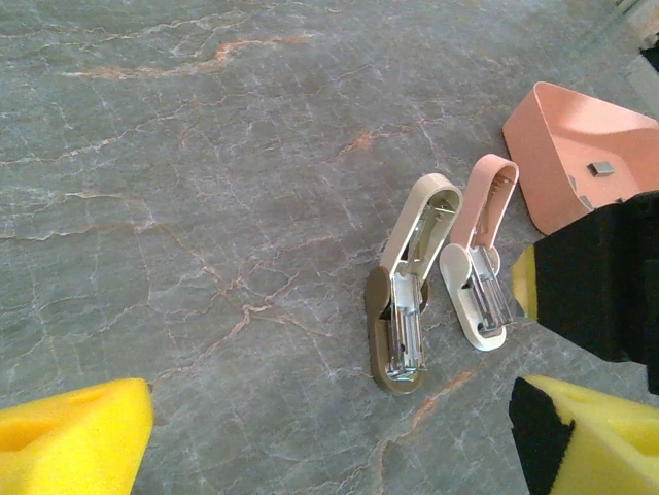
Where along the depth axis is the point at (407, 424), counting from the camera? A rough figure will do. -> Approximately 8 in.
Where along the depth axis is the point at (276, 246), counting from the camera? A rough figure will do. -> Approximately 9 in.
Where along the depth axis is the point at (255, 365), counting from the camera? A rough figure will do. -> Approximately 8 in.
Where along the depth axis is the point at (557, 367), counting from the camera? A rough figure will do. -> Approximately 10 in.
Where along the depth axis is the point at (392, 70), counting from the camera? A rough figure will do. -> Approximately 13 in.
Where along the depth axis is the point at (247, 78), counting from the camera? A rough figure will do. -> Approximately 11 in.
